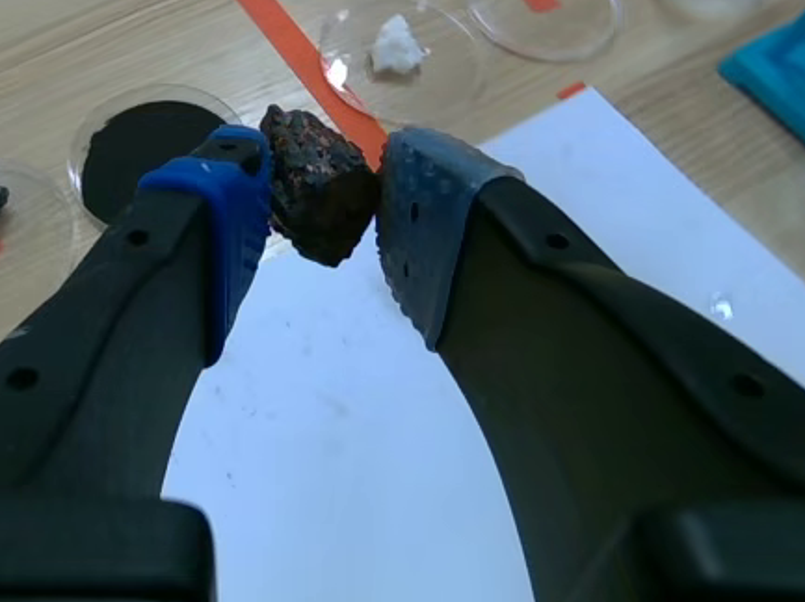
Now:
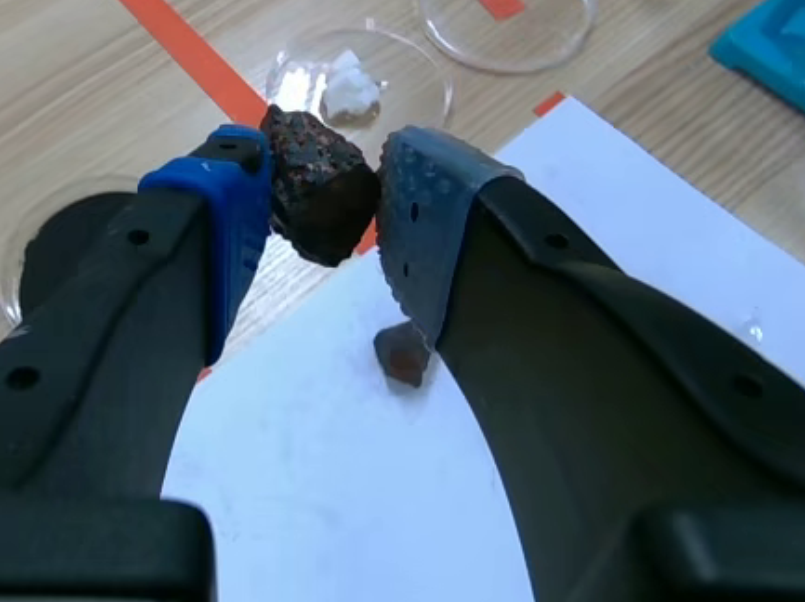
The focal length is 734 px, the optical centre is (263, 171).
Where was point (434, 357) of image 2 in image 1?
hidden
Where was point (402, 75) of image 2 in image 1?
[444, 45]
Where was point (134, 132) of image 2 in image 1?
[194, 58]
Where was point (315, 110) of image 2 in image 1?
[362, 64]
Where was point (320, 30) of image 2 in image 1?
out of view
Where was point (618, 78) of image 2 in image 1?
[635, 79]
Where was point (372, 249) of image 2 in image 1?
hidden
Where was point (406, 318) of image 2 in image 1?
hidden
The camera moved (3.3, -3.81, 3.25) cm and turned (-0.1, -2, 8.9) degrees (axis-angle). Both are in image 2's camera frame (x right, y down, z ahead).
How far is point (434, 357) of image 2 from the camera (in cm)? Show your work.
In image 1: hidden, so can't triangulate
Depth by eye ≈ 29.8 cm
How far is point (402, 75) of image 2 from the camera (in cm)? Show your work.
In image 1: (444, 45)
Lens distortion: small
Without the rotation = (444, 45) rotated by (0.1, 2, -8.9) degrees = (449, 14)
Disparity in y = 14 − 75 = -61 px
Pixels from centre = 14 − 171 = -157 px
Depth = (focal length × move down − pixels from centre × move ahead) / disparity = (734 × (-3.81) − (-157) × 3.25) / (-61) = (-2796.54 − (-510.25)) / (-61) = -2286.29 / (-61) = 37.5 cm
